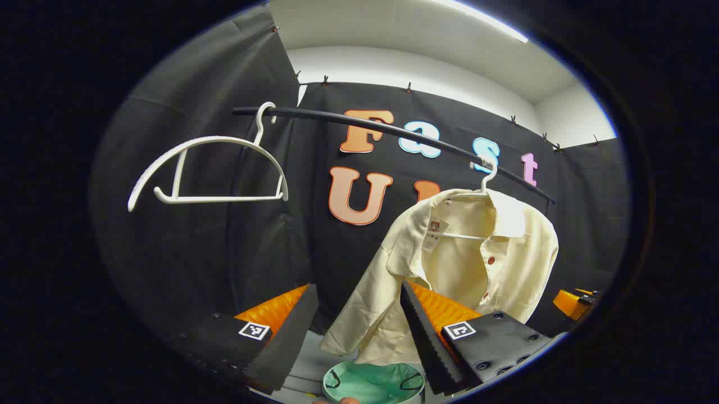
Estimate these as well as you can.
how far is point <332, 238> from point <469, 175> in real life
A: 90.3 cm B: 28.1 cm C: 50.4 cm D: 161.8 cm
A
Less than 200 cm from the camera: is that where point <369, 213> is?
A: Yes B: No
A
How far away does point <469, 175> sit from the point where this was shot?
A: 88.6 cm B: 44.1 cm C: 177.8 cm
A
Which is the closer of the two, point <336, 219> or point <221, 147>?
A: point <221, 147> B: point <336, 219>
A
